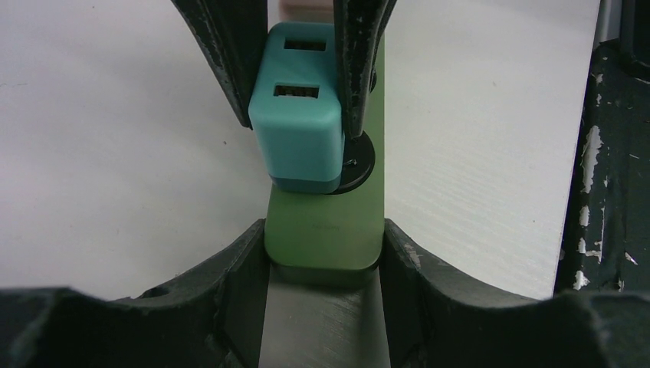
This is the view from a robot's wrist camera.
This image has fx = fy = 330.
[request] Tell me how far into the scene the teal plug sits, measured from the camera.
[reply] 8.9 centimetres
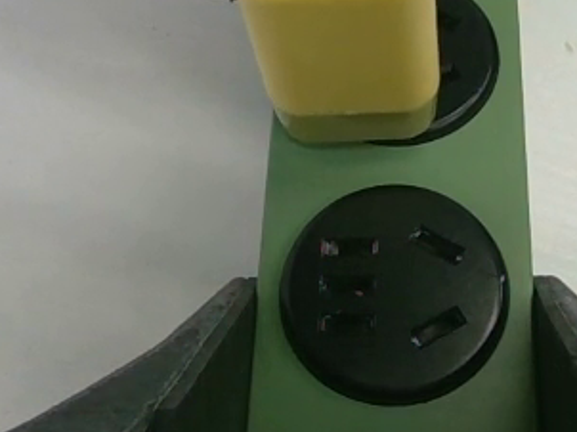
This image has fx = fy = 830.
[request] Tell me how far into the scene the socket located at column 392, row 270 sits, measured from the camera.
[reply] 13.3 centimetres
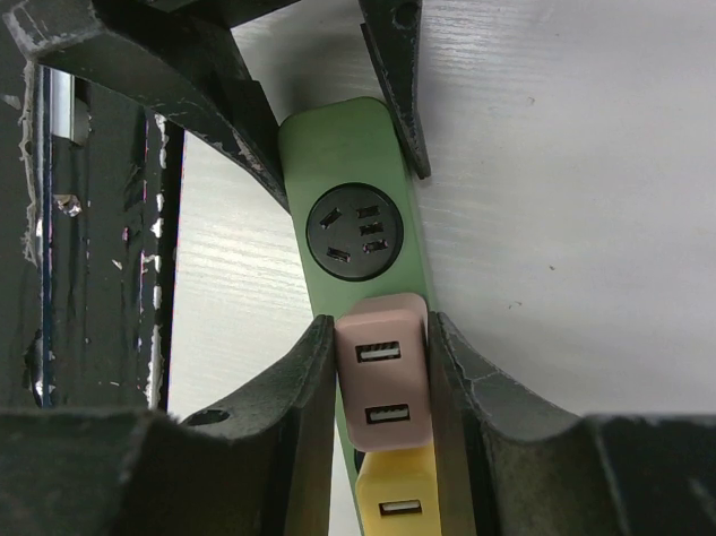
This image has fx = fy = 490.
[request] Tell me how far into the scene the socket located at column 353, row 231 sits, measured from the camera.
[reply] 18.0 centimetres
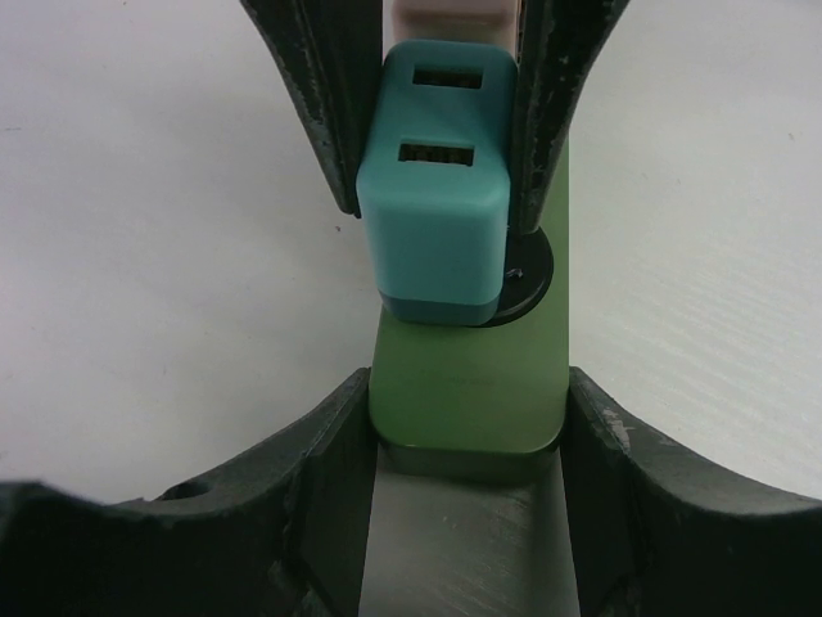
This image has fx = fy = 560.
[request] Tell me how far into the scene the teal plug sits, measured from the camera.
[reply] 8.9 centimetres
